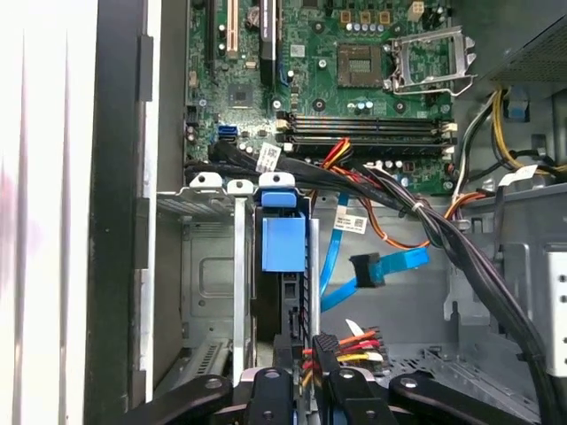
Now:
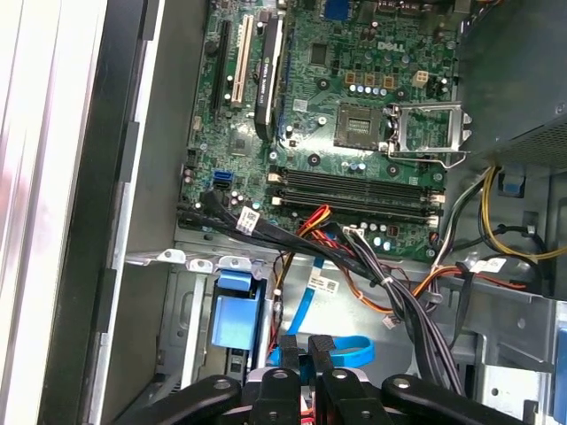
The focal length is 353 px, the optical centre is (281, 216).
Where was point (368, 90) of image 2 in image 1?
[365, 28]
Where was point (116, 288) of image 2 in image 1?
[151, 217]
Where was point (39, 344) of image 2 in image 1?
[49, 336]
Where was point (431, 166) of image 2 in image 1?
[438, 97]
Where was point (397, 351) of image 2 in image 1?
[426, 290]
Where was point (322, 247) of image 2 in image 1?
[348, 180]
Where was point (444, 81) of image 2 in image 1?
[439, 10]
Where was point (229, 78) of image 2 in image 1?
[221, 28]
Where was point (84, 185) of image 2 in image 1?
[102, 106]
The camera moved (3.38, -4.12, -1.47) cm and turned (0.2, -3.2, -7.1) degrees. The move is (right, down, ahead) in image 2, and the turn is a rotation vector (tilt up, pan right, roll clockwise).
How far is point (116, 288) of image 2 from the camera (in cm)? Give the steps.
Match in image 1: (151, 217)
Lens distortion: small
With the camera's turn undone = (151, 217) rotated by (-0.2, 3.2, 7.1) degrees = (174, 204)
Disparity in y = 204 - 288 = -84 px
Pixels from centre = 204 - 216 = -12 px
Depth = (focal length * move down - pixels from centre * move ahead) / disparity = (353 * (-4.12) - (-12) * (-1.47)) / (-84) = (-1454.36 - 17.64) / (-84) = -1472 / (-84) = 17.5 cm
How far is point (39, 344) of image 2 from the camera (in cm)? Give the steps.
Match in image 1: (49, 336)
Lens distortion: small
With the camera's turn undone = (49, 336) rotated by (-0.2, 3.2, 7.1) degrees = (64, 306)
Disparity in y = 306 - 344 = -38 px
Pixels from centre = 306 - 216 = 90 px
Depth = (focal length * move down - pixels from centre * move ahead) / disparity = (353 * (-4.12) - 90 * (-1.47)) / (-38) = (-1454.36 - (-132.3)) / (-38) = -1322.06 / (-38) = 34.8 cm
